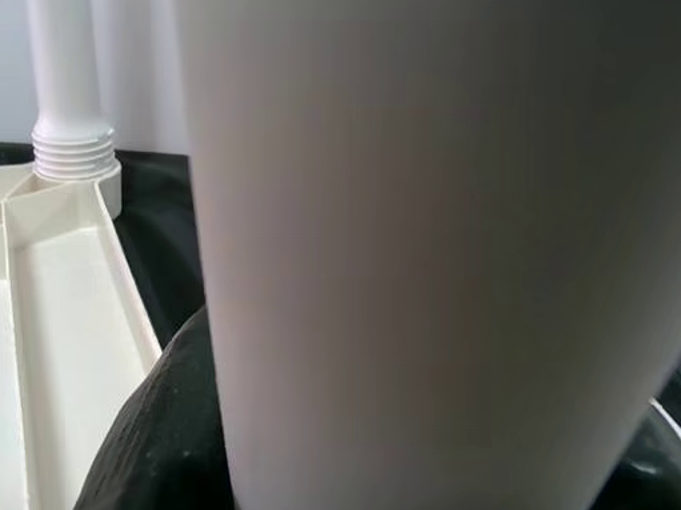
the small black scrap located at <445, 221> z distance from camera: not in frame
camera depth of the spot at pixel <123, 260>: 34.1 cm
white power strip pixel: white power strip not found
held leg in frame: true
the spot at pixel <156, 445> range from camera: 5.7 cm
